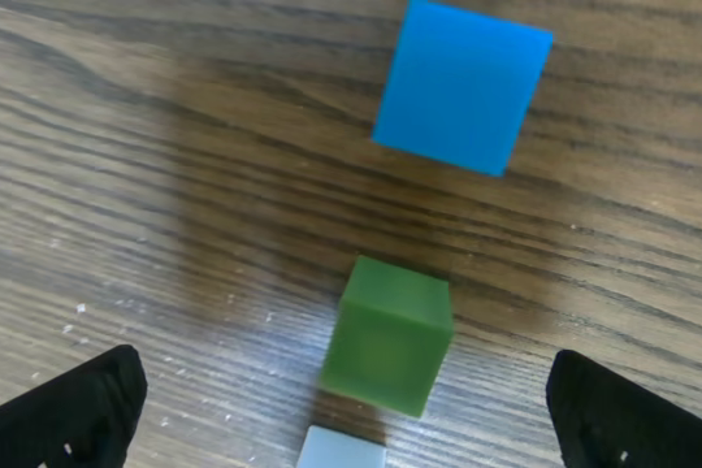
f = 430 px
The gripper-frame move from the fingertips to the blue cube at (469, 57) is 2 cm to the right, 7 cm up and 1 cm forward.
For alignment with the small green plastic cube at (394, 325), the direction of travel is right.
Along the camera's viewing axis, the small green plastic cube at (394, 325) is 9 cm out.
